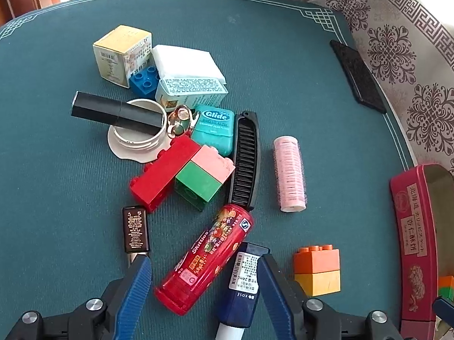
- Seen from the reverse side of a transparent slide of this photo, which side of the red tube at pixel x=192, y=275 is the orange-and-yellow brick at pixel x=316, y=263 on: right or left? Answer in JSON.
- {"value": "left"}
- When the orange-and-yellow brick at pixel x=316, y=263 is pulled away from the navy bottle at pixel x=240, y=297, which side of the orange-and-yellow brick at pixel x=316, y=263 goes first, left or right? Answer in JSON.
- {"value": "right"}
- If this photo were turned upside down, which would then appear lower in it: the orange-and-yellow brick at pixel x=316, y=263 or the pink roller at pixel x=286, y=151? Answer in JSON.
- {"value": "the pink roller"}
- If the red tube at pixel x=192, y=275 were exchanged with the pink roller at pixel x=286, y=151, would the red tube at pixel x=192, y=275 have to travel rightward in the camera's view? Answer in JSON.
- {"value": "yes"}
